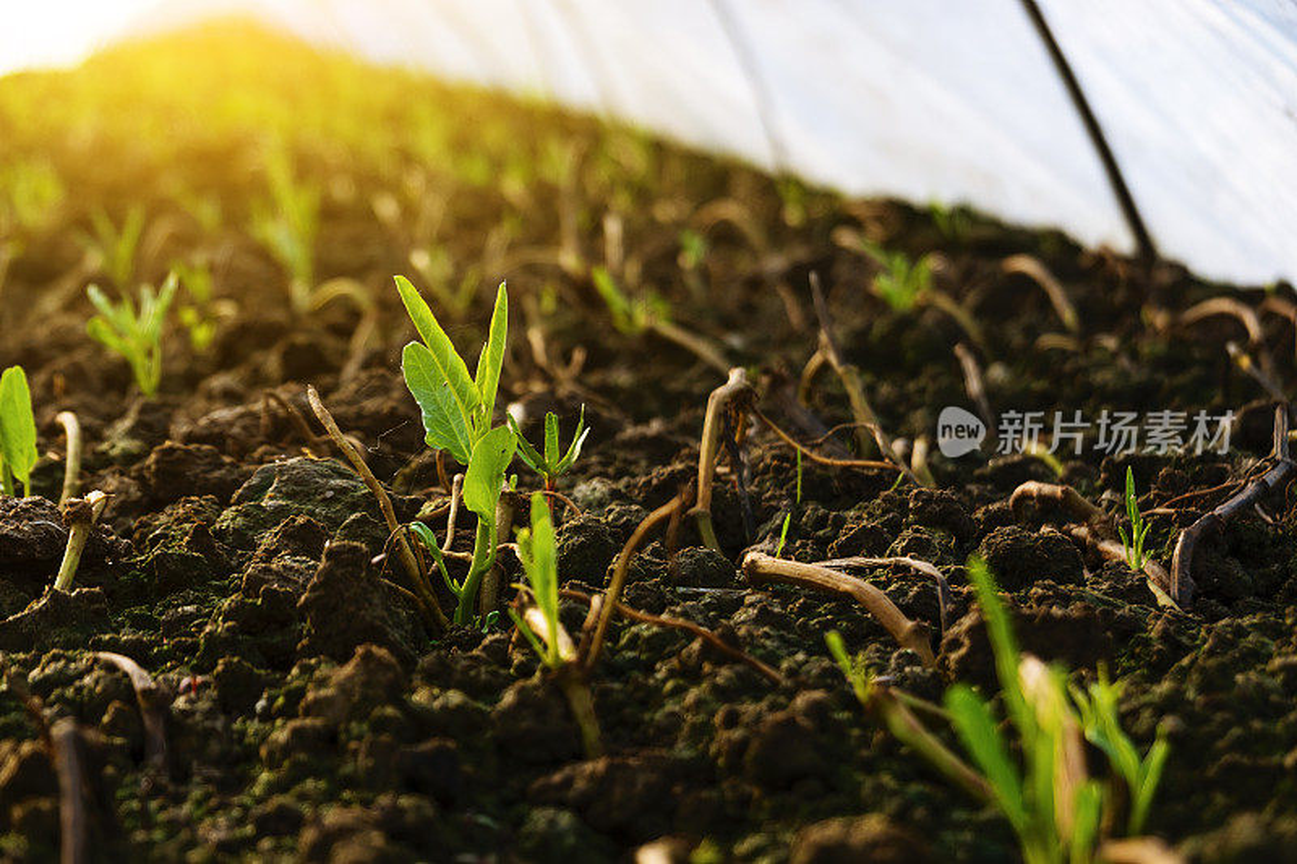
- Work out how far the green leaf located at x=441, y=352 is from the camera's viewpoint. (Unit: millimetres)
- Approximately 467 mm.
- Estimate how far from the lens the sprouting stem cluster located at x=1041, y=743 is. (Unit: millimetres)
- 340 mm.
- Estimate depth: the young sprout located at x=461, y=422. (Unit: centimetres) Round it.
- The young sprout located at x=461, y=422 sits about 47 cm away.
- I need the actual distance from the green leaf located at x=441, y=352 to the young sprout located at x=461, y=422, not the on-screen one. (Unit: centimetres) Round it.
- Close to 2 cm.
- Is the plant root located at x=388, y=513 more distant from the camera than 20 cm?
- Yes.
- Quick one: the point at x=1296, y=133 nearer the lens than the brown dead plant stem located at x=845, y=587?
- No.
